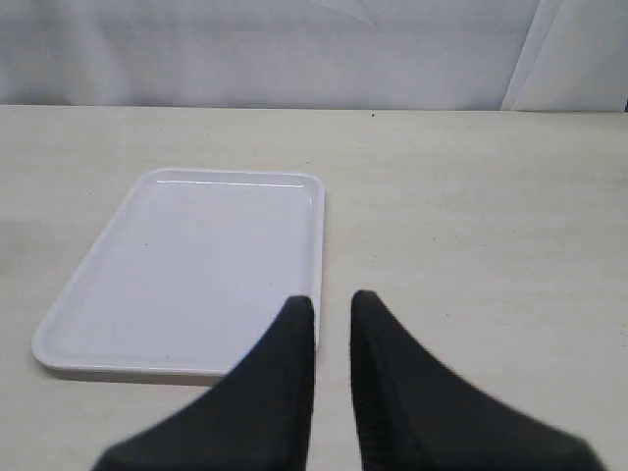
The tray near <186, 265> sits 42 cm from the camera.
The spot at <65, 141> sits 61 cm from the camera.
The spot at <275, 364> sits 8 cm from the camera.
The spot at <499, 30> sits 65 cm from the camera.
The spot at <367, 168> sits 57 cm from the camera.
